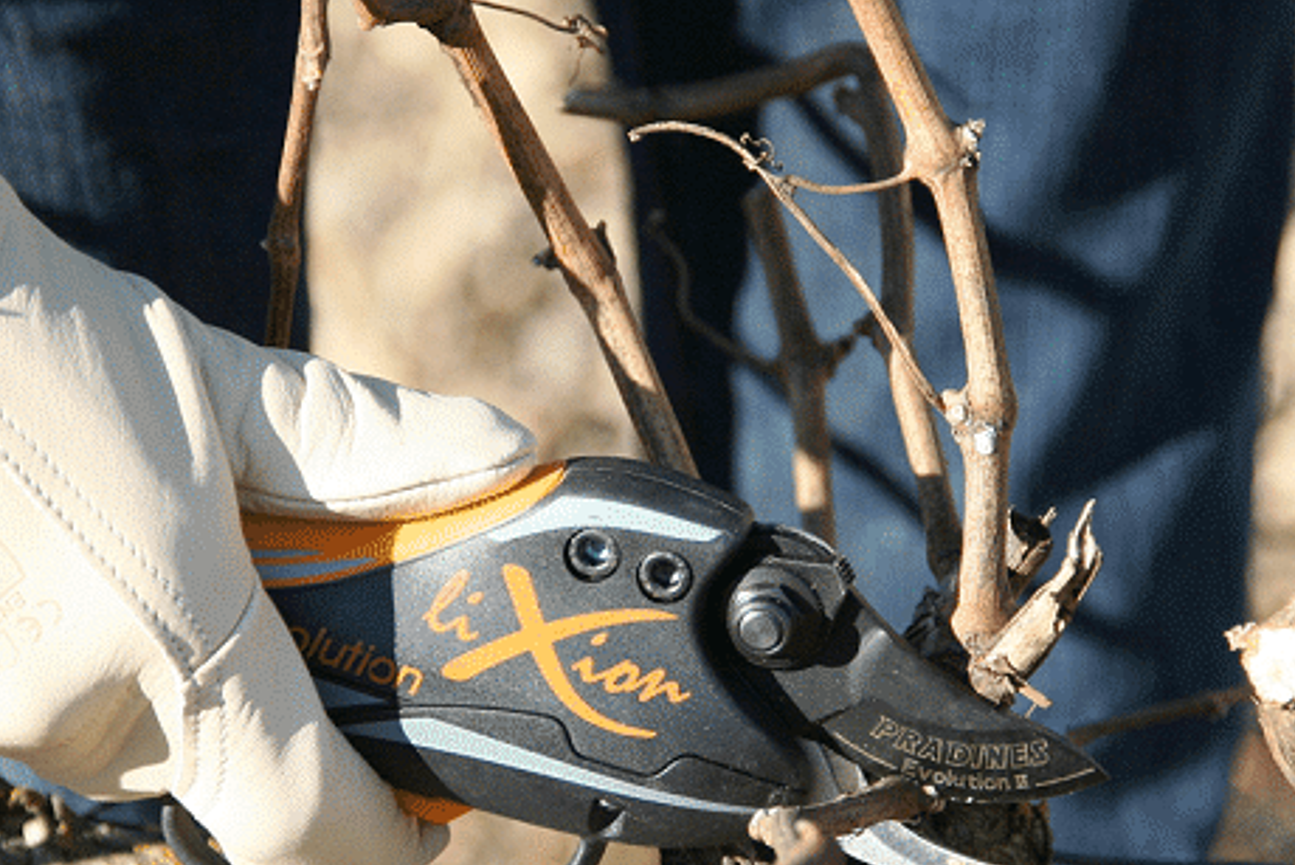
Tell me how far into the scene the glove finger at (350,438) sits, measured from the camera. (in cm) approximately 53.5cm
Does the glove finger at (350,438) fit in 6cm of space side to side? yes
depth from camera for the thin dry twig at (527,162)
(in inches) approximately 21.7in
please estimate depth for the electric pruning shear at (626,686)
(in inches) approximately 20.9in
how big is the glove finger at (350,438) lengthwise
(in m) approximately 0.066m
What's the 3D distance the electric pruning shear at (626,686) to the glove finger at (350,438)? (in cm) approximately 7.7cm
